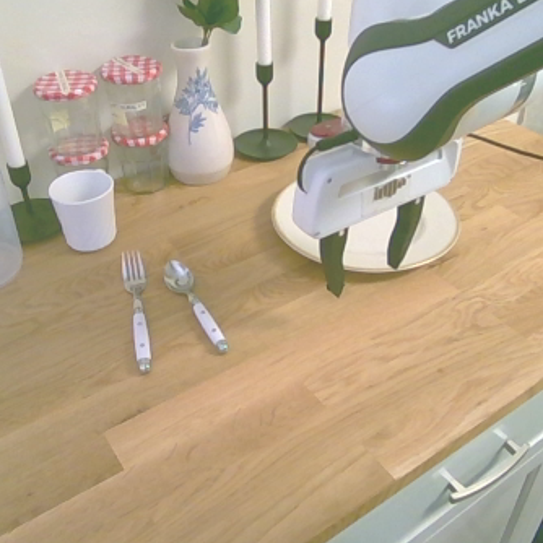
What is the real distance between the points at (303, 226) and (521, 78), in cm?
26.5
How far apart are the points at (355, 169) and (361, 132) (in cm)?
13.0
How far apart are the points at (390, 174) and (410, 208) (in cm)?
7.0
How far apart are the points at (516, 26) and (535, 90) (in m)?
0.14
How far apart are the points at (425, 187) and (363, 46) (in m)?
0.26
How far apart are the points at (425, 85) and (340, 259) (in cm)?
27.4
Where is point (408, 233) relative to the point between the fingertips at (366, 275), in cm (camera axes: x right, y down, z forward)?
4.4, -4.7, -1.5
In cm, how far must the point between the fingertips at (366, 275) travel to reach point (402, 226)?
6.7
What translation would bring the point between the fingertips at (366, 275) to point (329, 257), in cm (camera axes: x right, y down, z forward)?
-4.8, -2.1, -5.0
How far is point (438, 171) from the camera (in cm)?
66.7
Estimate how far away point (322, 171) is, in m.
0.58
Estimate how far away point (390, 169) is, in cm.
62.7
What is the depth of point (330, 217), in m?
0.61
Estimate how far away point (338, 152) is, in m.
0.59
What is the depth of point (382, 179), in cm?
62.7
